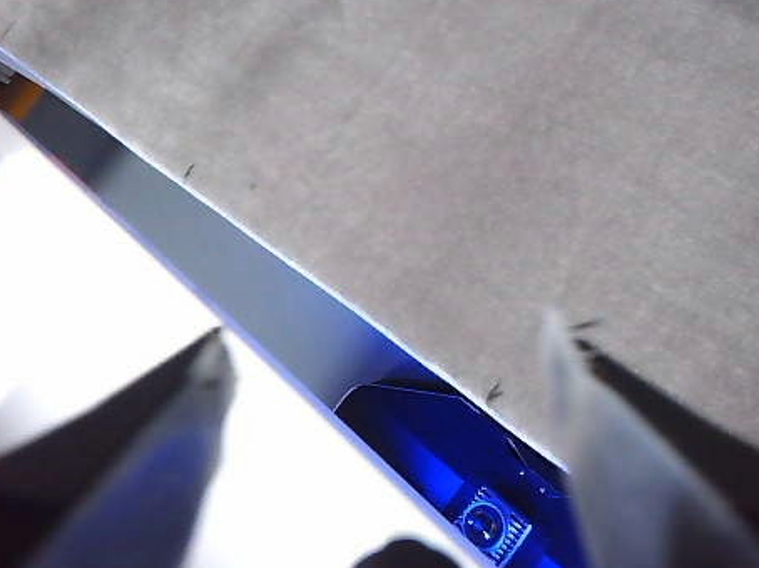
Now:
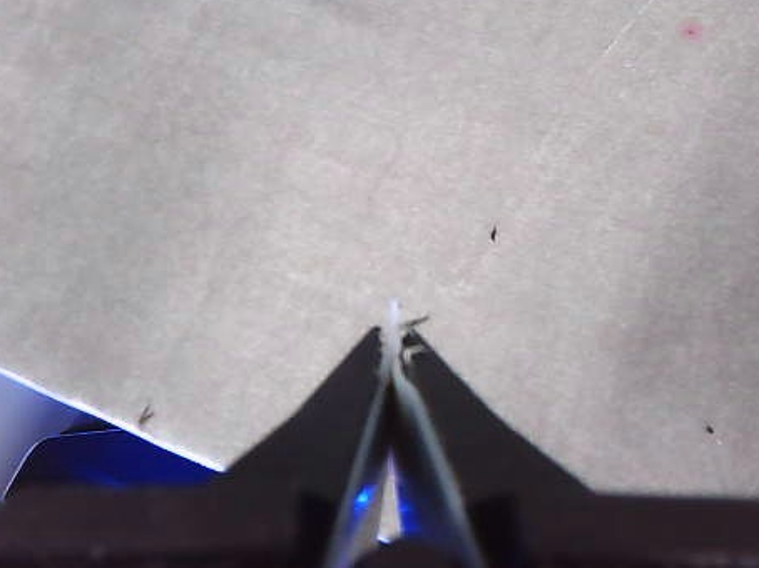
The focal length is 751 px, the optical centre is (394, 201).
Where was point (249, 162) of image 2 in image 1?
[624, 164]
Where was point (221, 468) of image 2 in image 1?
[561, 463]
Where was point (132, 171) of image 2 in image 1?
[507, 159]
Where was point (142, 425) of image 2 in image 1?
[490, 401]
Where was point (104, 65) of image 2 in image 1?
[492, 56]
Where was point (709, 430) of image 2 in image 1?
out of view
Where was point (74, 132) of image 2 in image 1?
[458, 117]
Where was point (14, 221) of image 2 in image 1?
[398, 191]
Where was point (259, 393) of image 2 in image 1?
hidden
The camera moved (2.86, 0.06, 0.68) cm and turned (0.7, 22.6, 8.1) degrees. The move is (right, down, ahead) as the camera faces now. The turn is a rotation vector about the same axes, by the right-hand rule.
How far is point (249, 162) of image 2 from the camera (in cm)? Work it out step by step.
Match in image 1: (624, 164)
Lens distortion: small
With the camera's turn undone = (624, 164) rotated by (-0.7, -22.6, -8.1) degrees = (315, 164)
Disparity in x = 315 - 249 = 66 px
Pixels from centre = 315 - 394 = -79 px
Depth = (focal length × move right - pixels from centre × move ahead) / disparity = (751 × 2.86 - (-79) × 0.68) / 66 = (2147.86 - (-53.72)) / 66 = 2201.58 / 66 = 33.4 cm
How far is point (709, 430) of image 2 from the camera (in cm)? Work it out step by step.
Match in image 1: out of view, so can't triangulate
Depth by eye ≈ 29.2 cm
